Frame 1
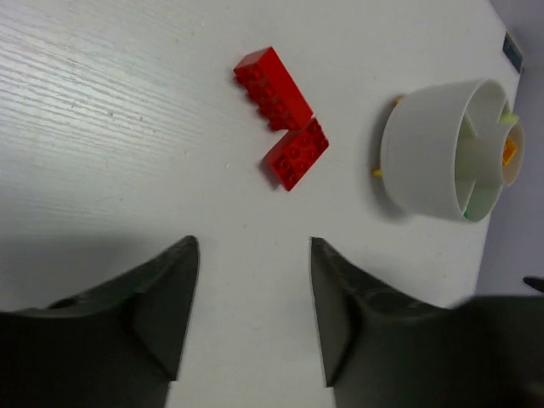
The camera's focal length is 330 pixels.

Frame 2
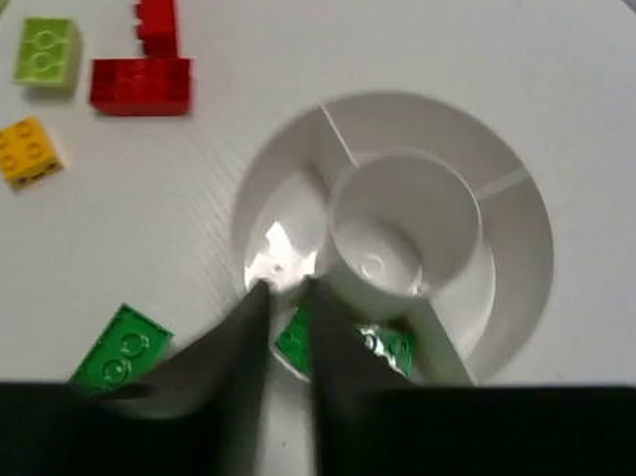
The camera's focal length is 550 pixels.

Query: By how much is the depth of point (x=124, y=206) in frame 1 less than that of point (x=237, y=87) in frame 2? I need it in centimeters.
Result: 14.6 cm
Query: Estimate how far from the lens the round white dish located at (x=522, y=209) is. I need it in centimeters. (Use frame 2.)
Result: 27.4 cm
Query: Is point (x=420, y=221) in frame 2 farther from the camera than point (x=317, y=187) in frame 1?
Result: no
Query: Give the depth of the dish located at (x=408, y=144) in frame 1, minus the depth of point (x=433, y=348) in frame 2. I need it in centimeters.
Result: 8.1 cm
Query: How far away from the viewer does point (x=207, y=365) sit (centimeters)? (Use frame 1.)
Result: 28.3 cm
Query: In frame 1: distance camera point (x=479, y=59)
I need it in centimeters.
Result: 51.8 cm
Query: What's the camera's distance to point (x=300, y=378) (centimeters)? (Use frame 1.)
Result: 36.1 cm
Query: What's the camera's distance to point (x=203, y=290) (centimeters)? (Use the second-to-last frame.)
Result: 26.9 cm
